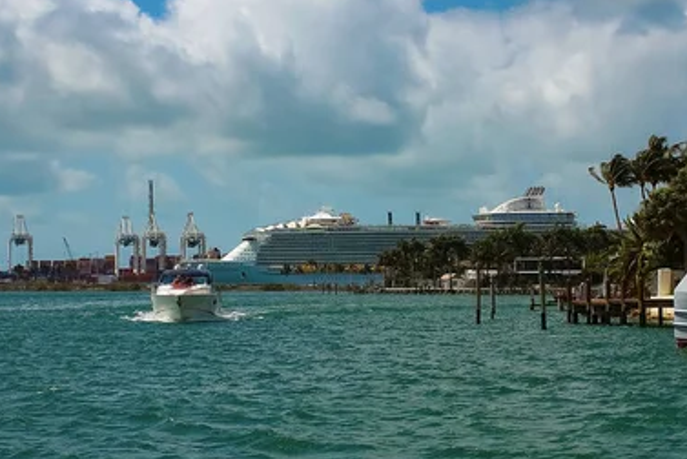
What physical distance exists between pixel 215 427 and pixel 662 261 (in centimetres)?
4615

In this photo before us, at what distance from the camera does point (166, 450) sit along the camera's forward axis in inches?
768

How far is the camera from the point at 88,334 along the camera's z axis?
60.0m

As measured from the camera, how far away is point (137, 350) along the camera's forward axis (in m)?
46.2

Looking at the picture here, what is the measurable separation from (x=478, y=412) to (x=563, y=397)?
3.34 m

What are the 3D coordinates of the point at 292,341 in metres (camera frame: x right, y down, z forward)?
(-2.22, 4.87, 51.09)

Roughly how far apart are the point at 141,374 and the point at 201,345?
1458 centimetres

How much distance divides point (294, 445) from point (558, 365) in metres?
17.5

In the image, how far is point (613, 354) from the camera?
39.3 meters

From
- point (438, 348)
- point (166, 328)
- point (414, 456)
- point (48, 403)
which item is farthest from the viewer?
point (166, 328)

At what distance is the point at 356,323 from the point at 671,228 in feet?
64.6

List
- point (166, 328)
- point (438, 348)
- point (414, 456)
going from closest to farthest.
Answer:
1. point (414, 456)
2. point (438, 348)
3. point (166, 328)

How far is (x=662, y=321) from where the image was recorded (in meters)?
56.1

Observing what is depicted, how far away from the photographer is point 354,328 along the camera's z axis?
6312cm

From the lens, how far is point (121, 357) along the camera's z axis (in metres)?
42.3

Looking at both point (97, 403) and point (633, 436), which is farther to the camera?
point (97, 403)

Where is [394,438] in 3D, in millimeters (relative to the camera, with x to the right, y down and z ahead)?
(879, 3592, 20233)

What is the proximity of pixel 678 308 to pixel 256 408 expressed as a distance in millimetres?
16920

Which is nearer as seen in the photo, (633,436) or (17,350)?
(633,436)

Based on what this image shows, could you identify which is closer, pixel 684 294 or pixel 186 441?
pixel 186 441

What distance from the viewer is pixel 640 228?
65.1 metres

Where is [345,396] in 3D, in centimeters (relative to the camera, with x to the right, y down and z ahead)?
(4, 390, 2752)

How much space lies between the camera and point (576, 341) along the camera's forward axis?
1890 inches
